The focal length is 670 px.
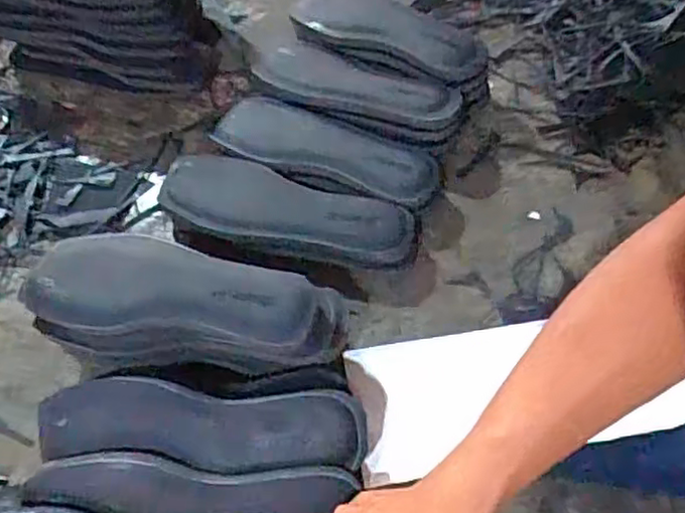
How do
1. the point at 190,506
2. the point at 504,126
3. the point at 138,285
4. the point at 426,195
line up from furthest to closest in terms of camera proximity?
the point at 504,126
the point at 426,195
the point at 138,285
the point at 190,506

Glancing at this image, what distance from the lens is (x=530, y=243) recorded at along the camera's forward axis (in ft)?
2.107

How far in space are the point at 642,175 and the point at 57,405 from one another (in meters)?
0.578

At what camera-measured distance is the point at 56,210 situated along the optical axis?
2.241 feet

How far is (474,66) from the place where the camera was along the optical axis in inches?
27.88

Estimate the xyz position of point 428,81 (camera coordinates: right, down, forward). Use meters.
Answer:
(0.091, -0.186, 0.707)

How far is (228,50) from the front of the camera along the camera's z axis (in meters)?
0.833

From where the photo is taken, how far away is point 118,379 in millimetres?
503

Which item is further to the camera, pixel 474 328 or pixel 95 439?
pixel 474 328

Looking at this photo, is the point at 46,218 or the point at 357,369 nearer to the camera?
the point at 357,369

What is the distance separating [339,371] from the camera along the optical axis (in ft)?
1.771

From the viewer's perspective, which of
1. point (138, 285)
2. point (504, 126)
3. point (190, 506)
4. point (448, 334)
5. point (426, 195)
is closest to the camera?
point (190, 506)

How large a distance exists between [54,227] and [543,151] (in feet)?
1.692

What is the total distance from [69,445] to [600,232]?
498 mm

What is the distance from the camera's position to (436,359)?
22.96 inches

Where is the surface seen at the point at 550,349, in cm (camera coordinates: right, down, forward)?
(11.8, 5.2, 39.4)

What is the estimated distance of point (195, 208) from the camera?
2.084 ft

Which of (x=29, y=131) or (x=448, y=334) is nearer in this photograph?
(x=448, y=334)

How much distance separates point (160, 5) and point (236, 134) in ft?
0.624

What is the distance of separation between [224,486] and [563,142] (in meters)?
0.483

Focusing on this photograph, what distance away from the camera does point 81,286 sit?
0.534 meters

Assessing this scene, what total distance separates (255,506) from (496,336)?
0.245m

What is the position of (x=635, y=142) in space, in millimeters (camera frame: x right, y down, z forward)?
(299, -119, 704)
